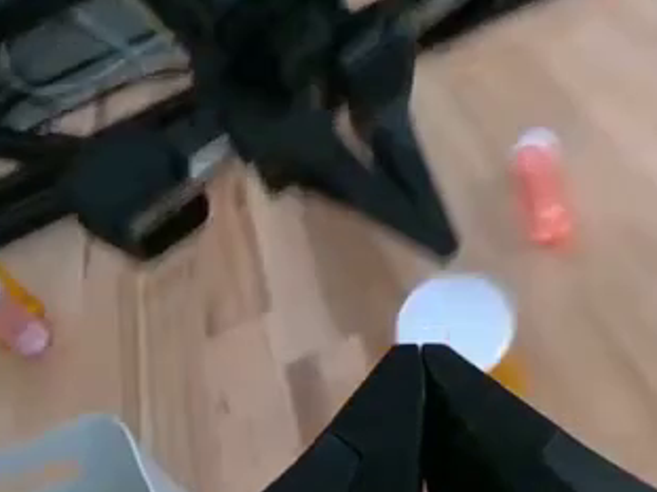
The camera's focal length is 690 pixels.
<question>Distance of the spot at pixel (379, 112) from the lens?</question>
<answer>247 mm.</answer>
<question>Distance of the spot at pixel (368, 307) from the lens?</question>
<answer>374 mm.</answer>
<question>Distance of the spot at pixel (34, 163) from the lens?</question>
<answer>512 mm.</answer>
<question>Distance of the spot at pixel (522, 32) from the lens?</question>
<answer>484 mm.</answer>
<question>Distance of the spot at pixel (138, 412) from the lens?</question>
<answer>388 mm.</answer>
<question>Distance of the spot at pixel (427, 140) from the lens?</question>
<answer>447 mm.</answer>
